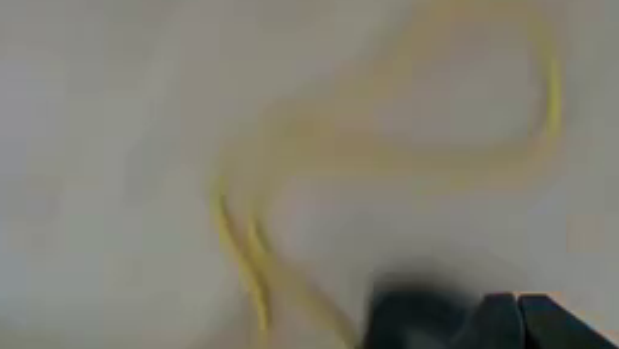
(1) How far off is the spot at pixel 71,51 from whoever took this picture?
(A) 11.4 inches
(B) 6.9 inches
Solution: B
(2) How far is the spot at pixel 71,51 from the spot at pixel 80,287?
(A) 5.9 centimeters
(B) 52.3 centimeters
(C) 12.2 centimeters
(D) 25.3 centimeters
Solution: A
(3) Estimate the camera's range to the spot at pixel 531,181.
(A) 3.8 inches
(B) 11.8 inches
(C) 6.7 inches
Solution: C
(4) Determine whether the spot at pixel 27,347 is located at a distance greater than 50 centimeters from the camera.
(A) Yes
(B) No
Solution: B
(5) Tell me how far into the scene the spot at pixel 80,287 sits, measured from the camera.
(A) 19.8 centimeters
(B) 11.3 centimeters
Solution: A
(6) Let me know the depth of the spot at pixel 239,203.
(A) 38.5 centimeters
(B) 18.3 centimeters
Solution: B
